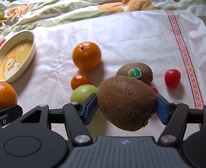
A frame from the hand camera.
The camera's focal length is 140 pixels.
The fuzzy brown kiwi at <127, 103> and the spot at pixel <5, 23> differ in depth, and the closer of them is the fuzzy brown kiwi at <127, 103>.
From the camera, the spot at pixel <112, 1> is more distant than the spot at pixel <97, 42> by 0.375 m.
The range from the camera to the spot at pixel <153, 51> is 0.290 m.
